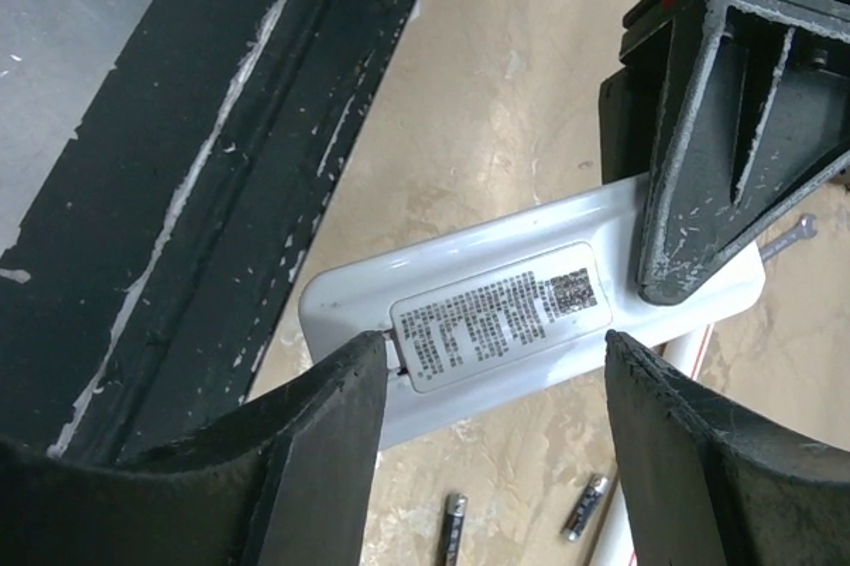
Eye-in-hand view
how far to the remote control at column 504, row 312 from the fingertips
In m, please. 0.015 meters
